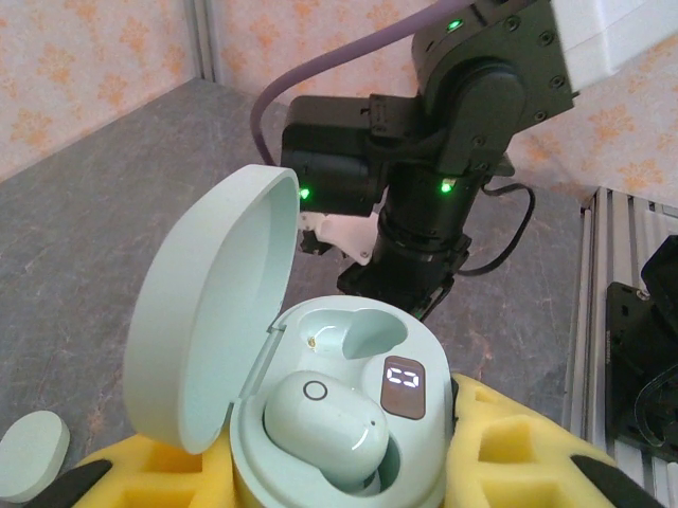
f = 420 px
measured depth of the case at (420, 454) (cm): 7
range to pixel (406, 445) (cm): 7
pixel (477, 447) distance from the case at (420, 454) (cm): 1
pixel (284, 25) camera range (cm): 70
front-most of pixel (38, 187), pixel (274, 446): pixel (274, 446)
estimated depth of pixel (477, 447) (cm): 6
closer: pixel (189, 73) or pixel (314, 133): pixel (314, 133)
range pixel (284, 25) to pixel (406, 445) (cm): 77
